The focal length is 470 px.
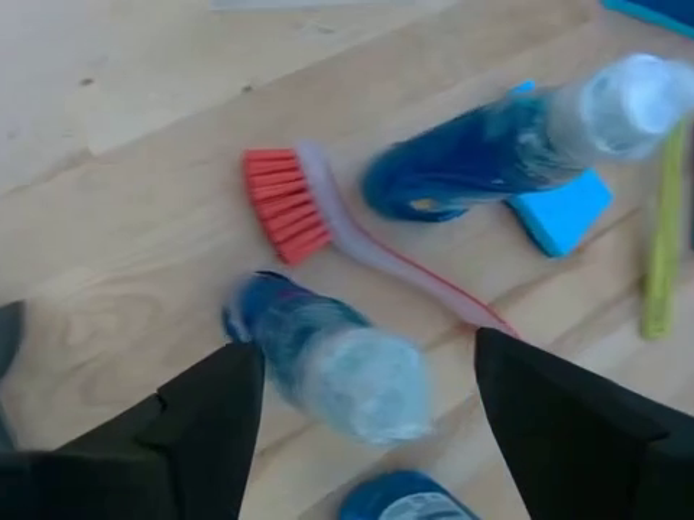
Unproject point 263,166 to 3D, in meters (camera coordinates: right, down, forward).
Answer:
(-0.044, -0.049, 0.246)

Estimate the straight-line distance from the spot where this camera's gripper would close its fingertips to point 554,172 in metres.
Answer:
0.108

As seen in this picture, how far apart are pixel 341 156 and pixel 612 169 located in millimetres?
209

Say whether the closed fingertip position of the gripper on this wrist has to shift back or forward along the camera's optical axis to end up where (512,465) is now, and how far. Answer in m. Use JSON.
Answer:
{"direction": "back", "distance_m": 0.018}

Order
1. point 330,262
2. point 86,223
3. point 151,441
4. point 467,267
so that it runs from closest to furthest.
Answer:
point 151,441
point 86,223
point 330,262
point 467,267

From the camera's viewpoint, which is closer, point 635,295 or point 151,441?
point 151,441

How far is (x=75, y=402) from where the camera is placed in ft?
0.773

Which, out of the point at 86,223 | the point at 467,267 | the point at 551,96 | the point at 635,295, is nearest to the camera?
the point at 551,96

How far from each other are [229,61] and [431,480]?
0.922ft

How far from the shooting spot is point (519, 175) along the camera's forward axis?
18.2cm

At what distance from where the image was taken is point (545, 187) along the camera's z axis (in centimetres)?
18.6

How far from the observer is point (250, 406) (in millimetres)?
91

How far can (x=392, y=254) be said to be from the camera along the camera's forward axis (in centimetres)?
28.9

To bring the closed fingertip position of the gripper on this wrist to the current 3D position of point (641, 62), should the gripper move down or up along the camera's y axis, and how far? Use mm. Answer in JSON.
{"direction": "up", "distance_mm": 80}

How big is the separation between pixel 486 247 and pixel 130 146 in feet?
0.746

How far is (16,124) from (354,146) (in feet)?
0.600

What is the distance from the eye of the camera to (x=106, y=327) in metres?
0.241

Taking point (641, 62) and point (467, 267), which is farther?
point (467, 267)

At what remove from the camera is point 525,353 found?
9.2 centimetres

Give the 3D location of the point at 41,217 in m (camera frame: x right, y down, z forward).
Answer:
(-0.158, -0.022, 0.232)

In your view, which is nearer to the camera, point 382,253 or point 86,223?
point 86,223

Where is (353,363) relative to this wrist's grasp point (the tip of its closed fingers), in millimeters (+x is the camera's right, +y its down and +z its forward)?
(-3, 6, 11)

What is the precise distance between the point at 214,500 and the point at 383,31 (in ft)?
0.955

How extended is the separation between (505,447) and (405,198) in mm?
174

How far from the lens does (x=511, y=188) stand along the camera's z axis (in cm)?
19.5

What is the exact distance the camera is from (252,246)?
0.875 ft

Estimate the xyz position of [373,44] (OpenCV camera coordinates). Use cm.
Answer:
(1.6, -13.4, 29.3)
